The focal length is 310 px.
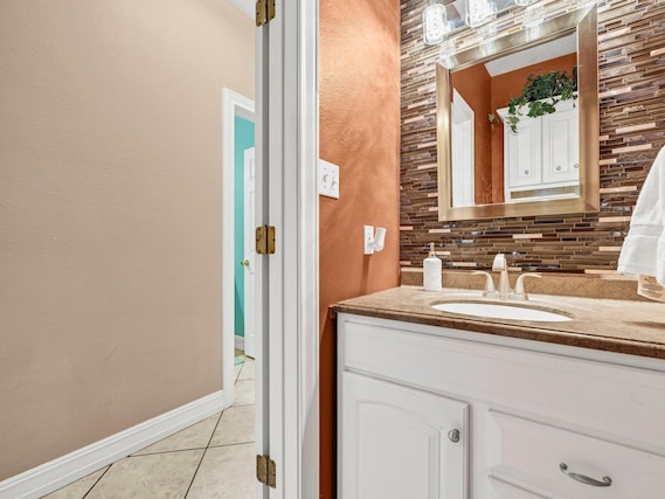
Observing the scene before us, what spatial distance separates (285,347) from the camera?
957 mm

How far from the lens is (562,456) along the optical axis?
66 centimetres

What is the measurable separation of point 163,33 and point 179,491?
232cm

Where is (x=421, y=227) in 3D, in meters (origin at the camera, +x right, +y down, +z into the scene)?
(0.44, -0.11, 1.52)

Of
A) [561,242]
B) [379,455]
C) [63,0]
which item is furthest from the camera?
[63,0]

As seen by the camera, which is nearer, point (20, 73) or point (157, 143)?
point (20, 73)

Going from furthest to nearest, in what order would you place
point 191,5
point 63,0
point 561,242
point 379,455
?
point 191,5 > point 63,0 > point 561,242 > point 379,455

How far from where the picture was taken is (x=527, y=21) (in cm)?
126

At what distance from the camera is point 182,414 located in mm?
1870

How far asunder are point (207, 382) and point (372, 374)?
1.46 metres

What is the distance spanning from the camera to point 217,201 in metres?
2.09

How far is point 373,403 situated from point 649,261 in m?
0.80

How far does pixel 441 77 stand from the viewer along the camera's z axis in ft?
4.82

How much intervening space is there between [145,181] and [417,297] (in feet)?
5.08

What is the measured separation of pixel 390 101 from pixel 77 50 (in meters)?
1.47

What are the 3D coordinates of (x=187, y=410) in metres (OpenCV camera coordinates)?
(-0.85, 0.95, 1.89)

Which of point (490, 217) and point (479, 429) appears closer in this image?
point (479, 429)

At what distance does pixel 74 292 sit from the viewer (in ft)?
4.91

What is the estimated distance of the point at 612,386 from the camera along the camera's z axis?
0.62 m

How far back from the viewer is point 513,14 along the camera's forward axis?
130 centimetres

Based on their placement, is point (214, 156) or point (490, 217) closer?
point (490, 217)

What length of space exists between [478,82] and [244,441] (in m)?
2.16

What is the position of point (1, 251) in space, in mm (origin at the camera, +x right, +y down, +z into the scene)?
(-1320, 10, 1320)
